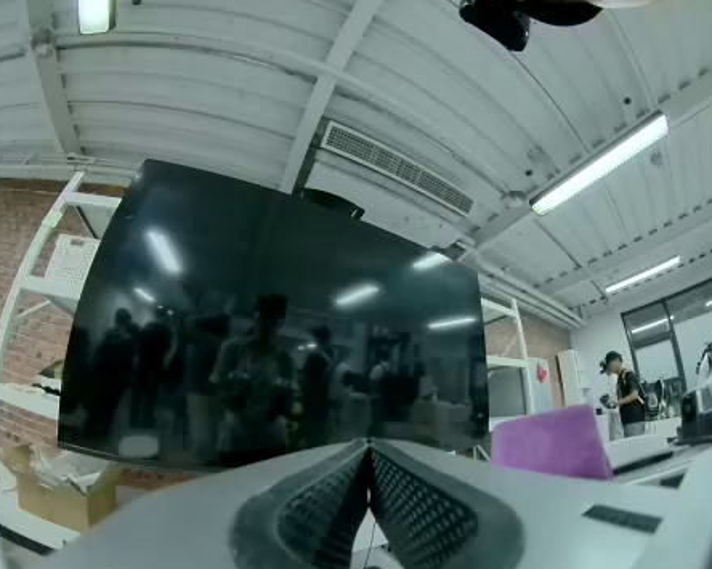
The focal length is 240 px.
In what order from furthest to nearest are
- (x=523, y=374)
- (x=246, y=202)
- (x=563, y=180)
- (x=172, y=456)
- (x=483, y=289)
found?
1. (x=483, y=289)
2. (x=523, y=374)
3. (x=563, y=180)
4. (x=246, y=202)
5. (x=172, y=456)

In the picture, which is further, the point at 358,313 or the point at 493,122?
the point at 493,122

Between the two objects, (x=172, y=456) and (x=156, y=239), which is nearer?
(x=172, y=456)

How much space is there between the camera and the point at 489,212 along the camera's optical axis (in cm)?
215.9

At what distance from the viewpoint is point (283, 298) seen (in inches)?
21.90

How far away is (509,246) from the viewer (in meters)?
2.551

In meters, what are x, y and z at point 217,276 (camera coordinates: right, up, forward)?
(-0.308, 0.025, 0.502)

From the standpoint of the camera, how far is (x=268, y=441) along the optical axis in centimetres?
43.1

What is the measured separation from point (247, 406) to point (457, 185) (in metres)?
2.164

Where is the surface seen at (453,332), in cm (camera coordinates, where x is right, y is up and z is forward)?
(33.8, -16.2, 78.9)

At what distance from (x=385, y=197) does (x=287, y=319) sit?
1440 millimetres

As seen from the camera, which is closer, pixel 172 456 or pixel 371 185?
pixel 172 456

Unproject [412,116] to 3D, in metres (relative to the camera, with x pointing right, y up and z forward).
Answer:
(0.370, 1.149, 1.480)

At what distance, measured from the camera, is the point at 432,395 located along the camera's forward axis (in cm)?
66.0

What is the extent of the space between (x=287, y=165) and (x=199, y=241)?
135.5cm

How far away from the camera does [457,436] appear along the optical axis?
0.650 meters

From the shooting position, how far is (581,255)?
250.2cm

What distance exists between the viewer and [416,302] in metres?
0.751

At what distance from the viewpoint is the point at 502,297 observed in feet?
8.894

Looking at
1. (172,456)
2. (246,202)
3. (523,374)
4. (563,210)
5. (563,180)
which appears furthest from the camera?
(563,210)

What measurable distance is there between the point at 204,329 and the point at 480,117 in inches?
76.89

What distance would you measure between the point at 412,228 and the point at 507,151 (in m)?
0.971

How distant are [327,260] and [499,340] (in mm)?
2820
